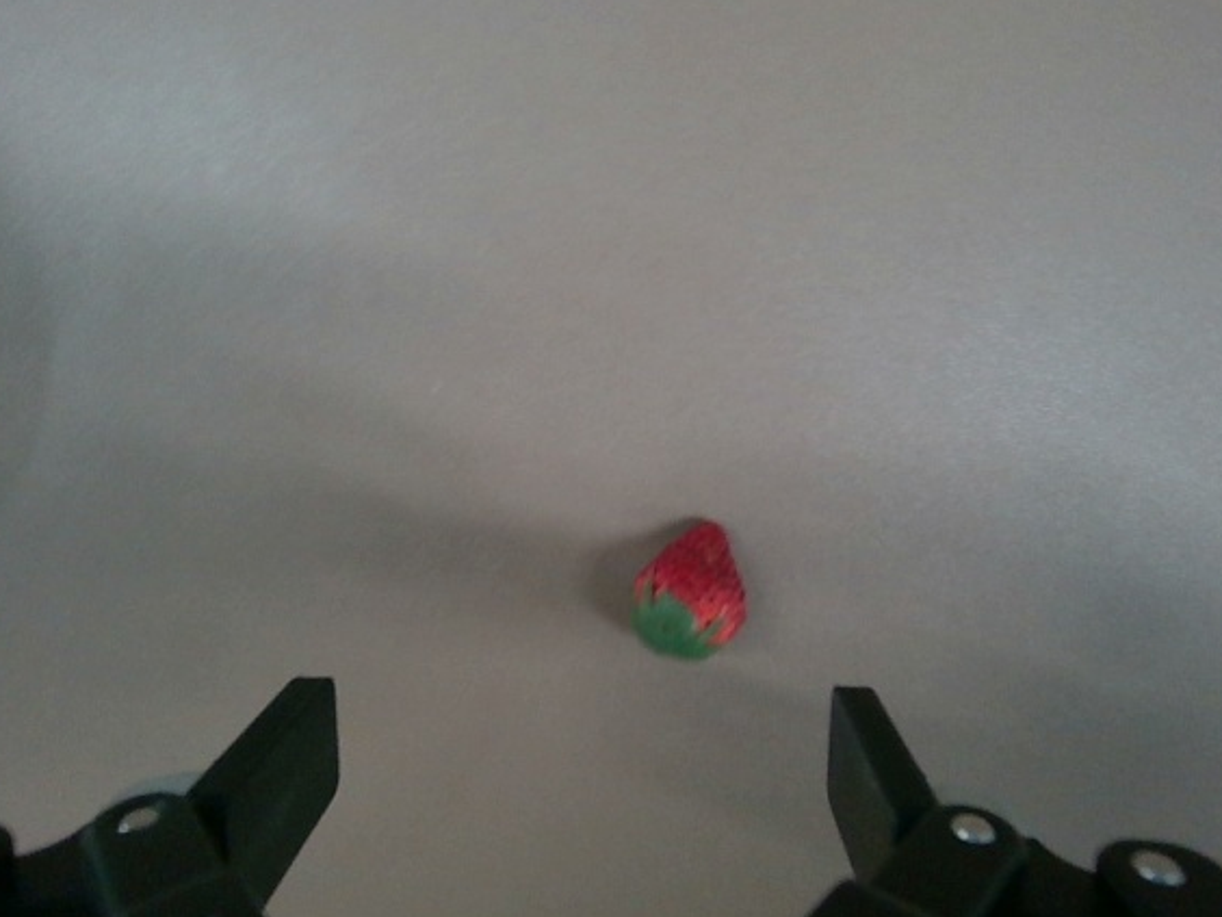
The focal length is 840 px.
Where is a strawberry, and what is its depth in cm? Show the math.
Location: (687, 590)
Opposite edges: (638, 637), (735, 564)
Apparent size = √((735 - 638)² + (637 - 564)²) = 121 px
True size ≈ 3.2 cm
Distance from the camera = focal length × true size / apparent size = 840 × 3.2 / 121 = 22.2 cm
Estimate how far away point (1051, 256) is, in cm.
23.5
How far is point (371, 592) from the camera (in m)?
0.243
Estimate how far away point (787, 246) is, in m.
0.234
